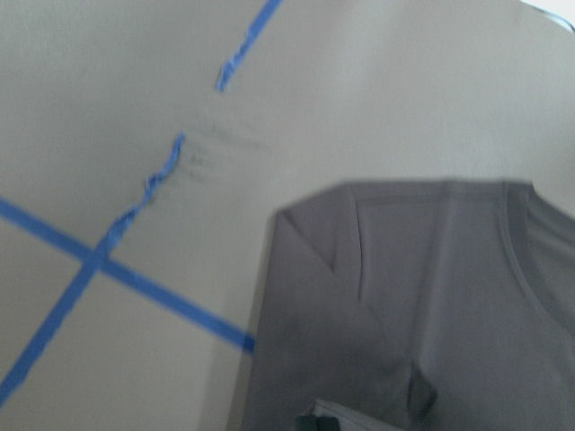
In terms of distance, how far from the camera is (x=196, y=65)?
31.3 centimetres

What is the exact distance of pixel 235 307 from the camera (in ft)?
0.871

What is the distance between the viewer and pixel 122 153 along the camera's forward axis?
0.921ft

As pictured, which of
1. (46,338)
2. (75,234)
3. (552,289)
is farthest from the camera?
(552,289)

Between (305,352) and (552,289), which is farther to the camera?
(552,289)

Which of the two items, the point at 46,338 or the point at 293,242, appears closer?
the point at 46,338

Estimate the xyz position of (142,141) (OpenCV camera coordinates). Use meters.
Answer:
(-0.100, -0.052, 0.286)

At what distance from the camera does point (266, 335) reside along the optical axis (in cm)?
26.4

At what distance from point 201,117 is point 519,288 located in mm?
265

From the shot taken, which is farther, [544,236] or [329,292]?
[544,236]

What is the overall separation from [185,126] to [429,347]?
226 mm

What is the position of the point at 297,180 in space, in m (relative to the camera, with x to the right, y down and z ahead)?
(0.007, -0.027, 0.302)

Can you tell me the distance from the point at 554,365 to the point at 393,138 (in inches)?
7.84

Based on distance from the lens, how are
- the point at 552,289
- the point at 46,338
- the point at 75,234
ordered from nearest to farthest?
the point at 46,338 → the point at 75,234 → the point at 552,289

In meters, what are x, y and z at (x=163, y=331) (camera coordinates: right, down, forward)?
(-0.075, 0.069, 0.252)

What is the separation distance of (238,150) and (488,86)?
0.233 meters

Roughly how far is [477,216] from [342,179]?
4.35 inches

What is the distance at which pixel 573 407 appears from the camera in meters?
0.281

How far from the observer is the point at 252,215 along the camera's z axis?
0.286 m

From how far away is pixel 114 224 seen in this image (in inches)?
10.45

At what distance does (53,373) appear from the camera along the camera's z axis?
23.4 cm

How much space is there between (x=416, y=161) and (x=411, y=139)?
1.9cm

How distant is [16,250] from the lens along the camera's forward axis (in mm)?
249
